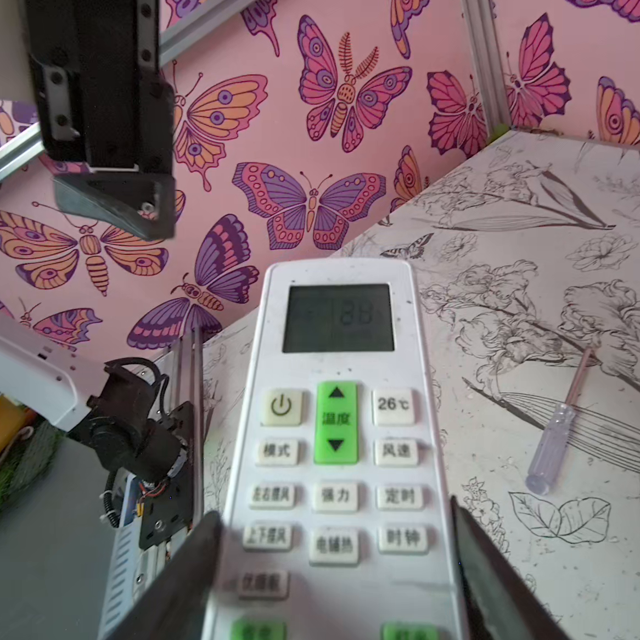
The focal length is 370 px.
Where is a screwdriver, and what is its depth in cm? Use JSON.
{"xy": [552, 433], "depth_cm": 30.8}
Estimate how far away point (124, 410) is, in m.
0.432
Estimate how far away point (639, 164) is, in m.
0.479
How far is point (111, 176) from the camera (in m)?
0.216
